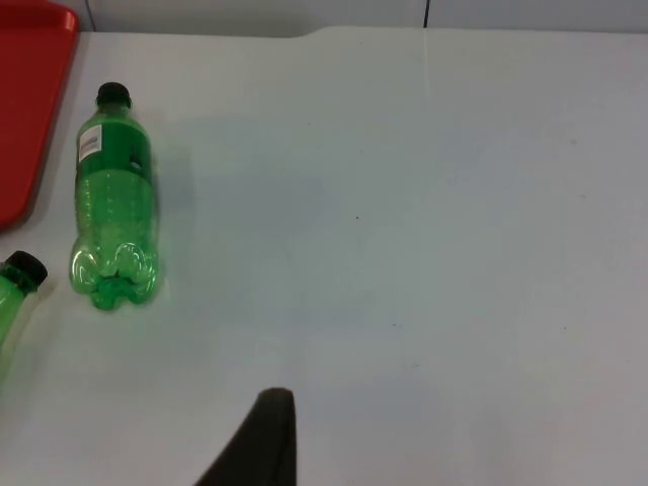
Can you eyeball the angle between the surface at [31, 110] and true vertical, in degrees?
89
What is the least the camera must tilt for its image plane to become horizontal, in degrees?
41
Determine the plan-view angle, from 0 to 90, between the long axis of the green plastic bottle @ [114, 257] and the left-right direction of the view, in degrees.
80
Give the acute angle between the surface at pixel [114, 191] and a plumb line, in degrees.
71
